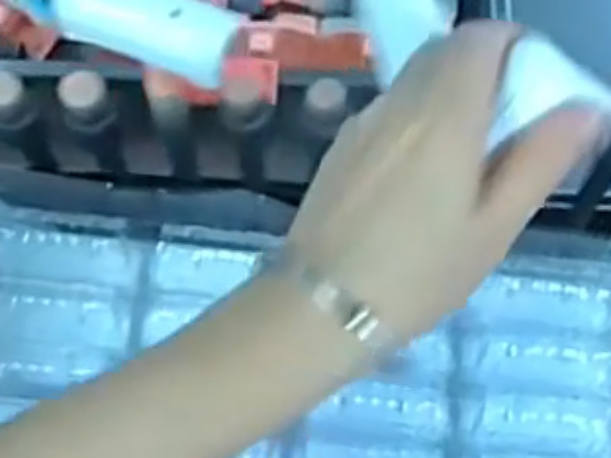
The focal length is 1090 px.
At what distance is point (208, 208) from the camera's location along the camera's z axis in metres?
0.559

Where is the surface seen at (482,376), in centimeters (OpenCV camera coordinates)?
(8.9, 7.4, 53.8)

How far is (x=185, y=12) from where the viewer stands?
455 mm

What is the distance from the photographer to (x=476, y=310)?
0.547m

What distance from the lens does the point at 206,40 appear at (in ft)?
1.501

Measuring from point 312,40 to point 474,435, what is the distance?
32.1 cm

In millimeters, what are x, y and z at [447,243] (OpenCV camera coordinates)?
(45, 5, 347)

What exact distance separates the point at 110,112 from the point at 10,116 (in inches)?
1.85

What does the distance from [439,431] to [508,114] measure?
21.6cm

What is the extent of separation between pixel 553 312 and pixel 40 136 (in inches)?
11.05

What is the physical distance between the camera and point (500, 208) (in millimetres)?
347

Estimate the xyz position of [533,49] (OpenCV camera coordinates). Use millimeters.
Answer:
(76, -59, 366)

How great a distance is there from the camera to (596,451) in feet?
1.710

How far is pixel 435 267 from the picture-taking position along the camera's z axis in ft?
1.140

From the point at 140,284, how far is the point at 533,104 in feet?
0.863

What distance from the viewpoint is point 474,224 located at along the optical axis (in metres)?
0.347

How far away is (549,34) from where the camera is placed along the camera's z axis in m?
1.163

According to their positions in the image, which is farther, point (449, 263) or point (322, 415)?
point (322, 415)

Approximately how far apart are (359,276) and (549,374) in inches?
8.88
